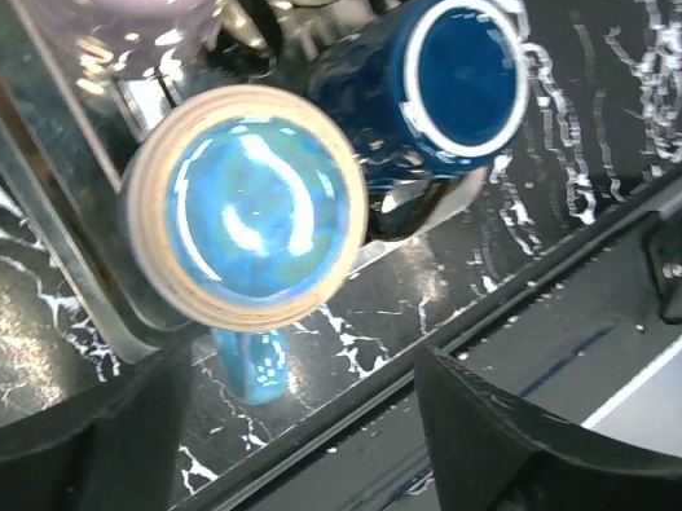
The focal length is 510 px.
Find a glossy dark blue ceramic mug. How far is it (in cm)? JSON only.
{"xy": [427, 88], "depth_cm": 22.2}
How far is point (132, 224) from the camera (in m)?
0.157
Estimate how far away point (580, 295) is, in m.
0.392
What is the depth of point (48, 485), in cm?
6.2
